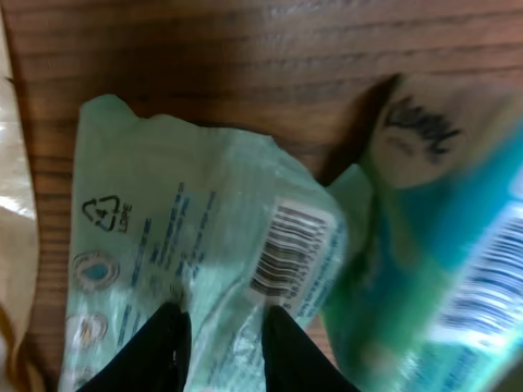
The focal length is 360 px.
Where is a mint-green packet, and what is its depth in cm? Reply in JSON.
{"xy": [207, 222], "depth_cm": 8.9}
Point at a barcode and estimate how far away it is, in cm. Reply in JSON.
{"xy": [302, 224], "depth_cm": 8.8}
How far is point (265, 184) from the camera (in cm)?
8.9
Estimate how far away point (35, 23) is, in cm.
9.1
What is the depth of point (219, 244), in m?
0.091
